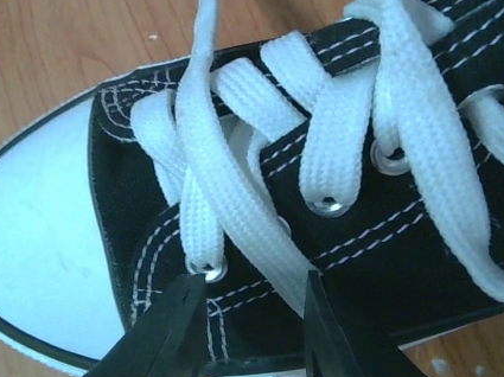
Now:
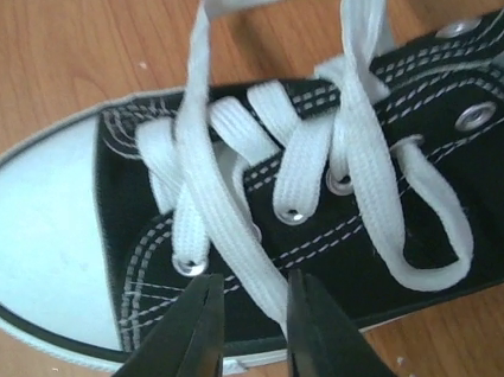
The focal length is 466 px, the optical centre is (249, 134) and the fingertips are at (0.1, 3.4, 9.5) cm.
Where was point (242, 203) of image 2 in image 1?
[262, 190]
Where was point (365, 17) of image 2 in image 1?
out of view
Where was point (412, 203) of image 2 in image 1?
[494, 179]
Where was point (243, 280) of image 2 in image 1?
[276, 286]
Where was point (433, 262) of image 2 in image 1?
out of view
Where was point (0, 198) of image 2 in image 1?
out of view
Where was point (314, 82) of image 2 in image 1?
[344, 25]
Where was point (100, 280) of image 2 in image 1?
[104, 287]
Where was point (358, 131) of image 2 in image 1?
[410, 83]
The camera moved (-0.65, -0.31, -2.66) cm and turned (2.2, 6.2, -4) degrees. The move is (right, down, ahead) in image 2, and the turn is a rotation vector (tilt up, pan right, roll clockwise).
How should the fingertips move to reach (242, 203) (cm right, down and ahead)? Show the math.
Match in image 1: (262, 190)
Lens distortion: small
Without the rotation = (262, 190) rotated by (-2.2, -6.2, 4) degrees = (207, 207)
Parallax in x = 207 − 242 = -35 px
Pixels from centre = 207 − 249 = -42 px
Depth = (focal length × move right − pixels from centre × move ahead) / parallax = (466 × (-0.65) − (-42) × (-2.66)) / (-35) = (-302.9 − 111.72) / (-35) = -414.62 / (-35) = 11.8 cm
Right of the camera = (x − centre x) × depth / focal length = (242 − 249) × 11.8 / 466 = -0.2 cm
Down from the camera = (y − centre y) × depth / focal length = (203 − 134) × 11.8 / 466 = 1.7 cm
From the fingertips = (right, down, depth) − fingertips = (-0.2, 1.7, 11.8) − (0.1, 3.4, 9.5) = (-0.3, -1.7, 2.3) cm
Would closing now pinch that exact spot? no
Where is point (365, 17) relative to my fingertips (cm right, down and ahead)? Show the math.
Match in image 1: out of view, so can't triangulate
Depth ≈ 10.3 cm
Right of the camera = (x − centre x) × depth / focal length = (365 − 249) × 10.3 / 466 = 2.6 cm
Down from the camera = (y − centre y) × depth / focal length = (17 − 134) × 10.3 / 466 = -2.6 cm
From the fingertips = (right, down, depth) − fingertips = (2.6, -2.6, 10.3) − (0.1, 3.4, 9.5) = (2.5, -6.0, 0.8) cm
Would closing now pinch that exact spot? no
